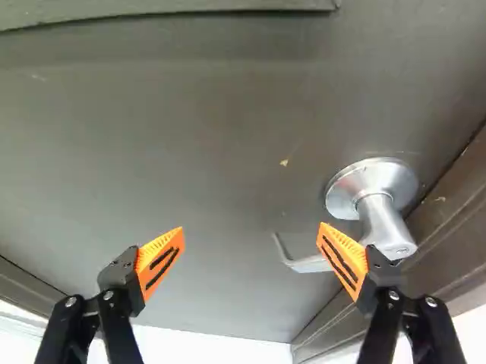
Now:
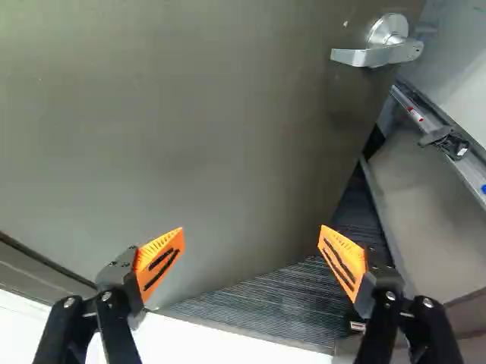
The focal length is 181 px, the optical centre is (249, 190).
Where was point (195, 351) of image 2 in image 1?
[165, 350]
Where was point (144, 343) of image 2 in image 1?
hidden
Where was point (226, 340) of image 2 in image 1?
[195, 336]
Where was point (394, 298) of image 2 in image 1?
on the gripper
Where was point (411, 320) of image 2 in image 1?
on the gripper
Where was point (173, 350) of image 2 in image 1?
[144, 352]
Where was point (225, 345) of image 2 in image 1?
[194, 341]
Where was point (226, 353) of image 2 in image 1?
[195, 349]
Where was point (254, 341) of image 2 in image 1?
[220, 335]
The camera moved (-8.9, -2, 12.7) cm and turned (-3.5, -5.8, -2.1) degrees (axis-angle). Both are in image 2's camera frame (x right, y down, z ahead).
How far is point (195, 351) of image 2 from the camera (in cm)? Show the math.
In image 1: (165, 350)
Lens distortion: small
Without the rotation = (165, 350) rotated by (3.5, 5.8, 2.1) degrees = (185, 323)
Disparity in y = 323 - 351 = -28 px
Pixels from centre = 323 - 190 = 133 px
Depth = (focal length × move down - pixels from centre × move ahead) / disparity = (181 × (-2) - 133 × 12.7) / (-28) = (-362 - 1689.1) / (-28) = -2051.1 / (-28) = 73.3 cm
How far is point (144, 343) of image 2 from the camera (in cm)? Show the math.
In image 1: hidden, so can't triangulate
Depth by eye ≈ 76.0 cm
